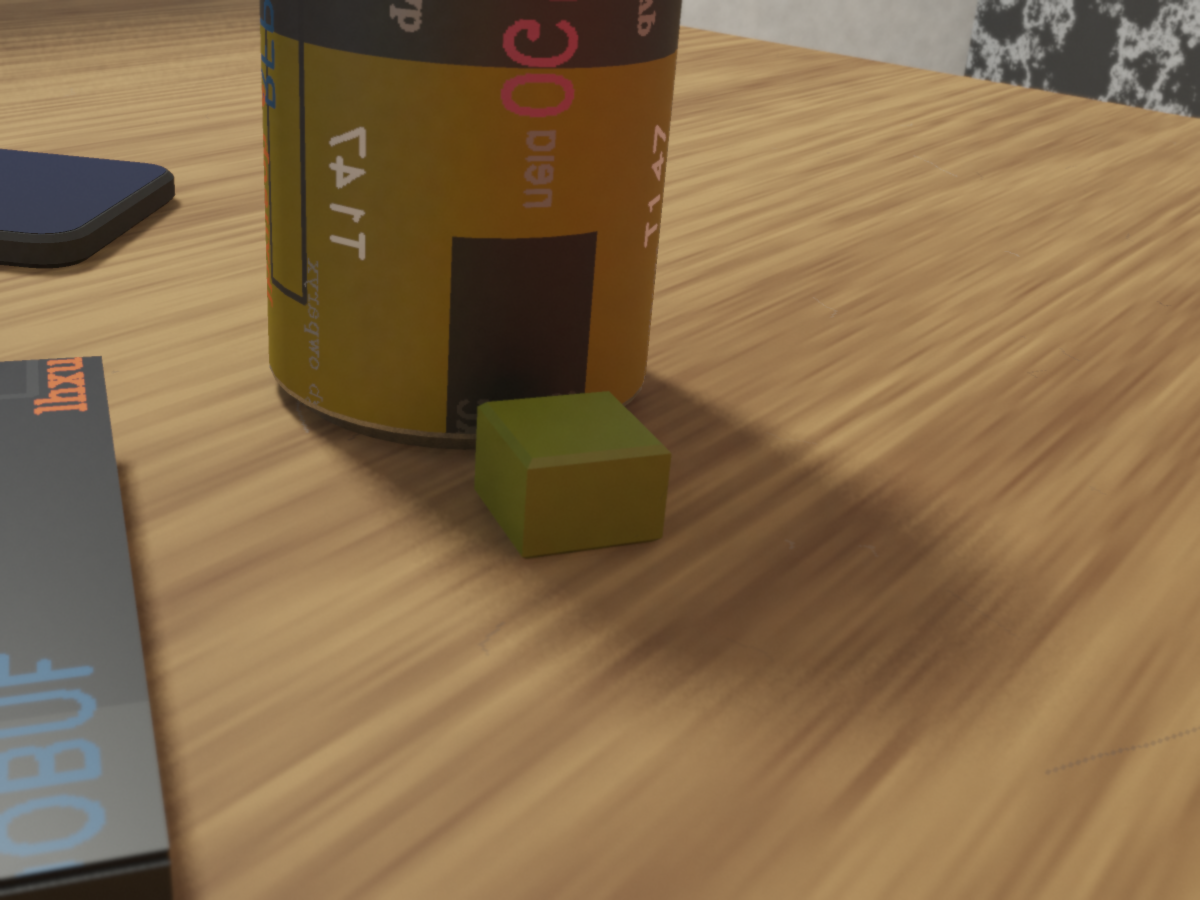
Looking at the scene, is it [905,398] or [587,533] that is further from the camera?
[905,398]

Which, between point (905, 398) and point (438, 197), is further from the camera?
point (905, 398)

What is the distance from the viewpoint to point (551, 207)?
22.9 cm

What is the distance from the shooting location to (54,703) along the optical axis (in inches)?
5.83

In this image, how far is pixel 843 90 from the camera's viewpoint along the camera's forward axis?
60.8 centimetres

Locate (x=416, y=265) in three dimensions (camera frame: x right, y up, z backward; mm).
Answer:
(-30, 31, -229)

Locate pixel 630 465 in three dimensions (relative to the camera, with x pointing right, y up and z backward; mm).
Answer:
(5, -2, -213)

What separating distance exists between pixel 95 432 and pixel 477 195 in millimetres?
70

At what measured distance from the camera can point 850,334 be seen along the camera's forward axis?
0.320 meters

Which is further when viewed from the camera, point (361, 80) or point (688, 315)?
point (688, 315)

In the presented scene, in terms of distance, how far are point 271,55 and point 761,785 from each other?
14.5 centimetres

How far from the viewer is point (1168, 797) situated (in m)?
0.173

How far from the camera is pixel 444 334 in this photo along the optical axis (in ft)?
0.768

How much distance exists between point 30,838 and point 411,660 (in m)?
0.065

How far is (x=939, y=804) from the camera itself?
168 millimetres

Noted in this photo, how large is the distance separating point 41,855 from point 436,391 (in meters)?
0.123

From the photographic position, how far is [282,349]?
25.3 centimetres
